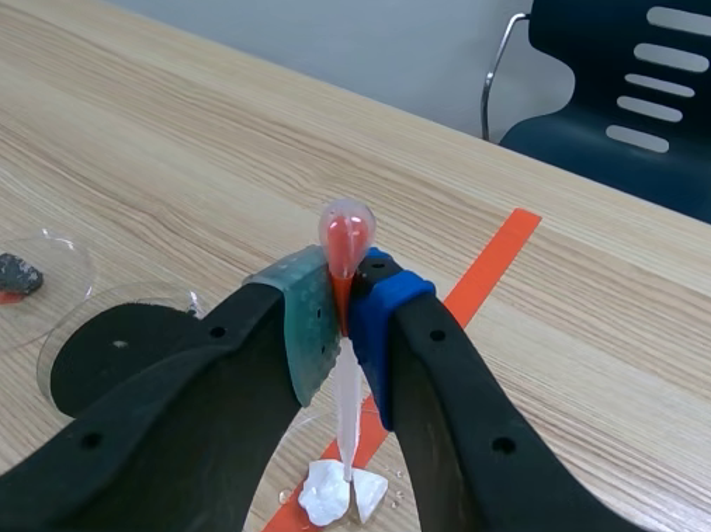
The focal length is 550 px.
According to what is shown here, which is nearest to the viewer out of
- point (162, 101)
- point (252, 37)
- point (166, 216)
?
point (166, 216)

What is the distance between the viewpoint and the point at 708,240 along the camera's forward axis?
1.177 feet

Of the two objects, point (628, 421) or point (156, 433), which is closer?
point (156, 433)

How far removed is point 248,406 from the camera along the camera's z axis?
0.093 metres

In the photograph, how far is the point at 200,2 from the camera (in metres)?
1.055

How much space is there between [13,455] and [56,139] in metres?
0.272

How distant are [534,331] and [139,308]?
0.228 m

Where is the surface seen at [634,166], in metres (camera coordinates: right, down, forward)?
(0.463, -0.166, 0.876)

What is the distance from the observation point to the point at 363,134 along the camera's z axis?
1.470ft

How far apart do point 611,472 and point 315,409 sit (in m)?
0.146

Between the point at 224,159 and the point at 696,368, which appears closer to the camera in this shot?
the point at 696,368

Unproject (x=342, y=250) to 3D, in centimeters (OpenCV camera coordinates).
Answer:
(-0.3, -0.3, 11.5)

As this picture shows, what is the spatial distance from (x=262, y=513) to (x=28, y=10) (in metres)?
0.621

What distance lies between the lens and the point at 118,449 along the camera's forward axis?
0.066 meters

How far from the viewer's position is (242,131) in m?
0.453

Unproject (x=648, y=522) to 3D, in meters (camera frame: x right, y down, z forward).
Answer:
(0.132, 0.116, 0.238)

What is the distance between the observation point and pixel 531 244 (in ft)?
1.175

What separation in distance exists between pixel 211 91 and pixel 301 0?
2.003 ft

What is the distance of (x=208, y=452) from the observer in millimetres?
83

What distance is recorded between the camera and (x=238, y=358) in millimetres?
87

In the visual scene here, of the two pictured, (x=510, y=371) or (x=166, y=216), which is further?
(x=166, y=216)

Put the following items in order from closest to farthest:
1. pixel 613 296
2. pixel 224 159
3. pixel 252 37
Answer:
pixel 613 296
pixel 224 159
pixel 252 37

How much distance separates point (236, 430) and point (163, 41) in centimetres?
56.5
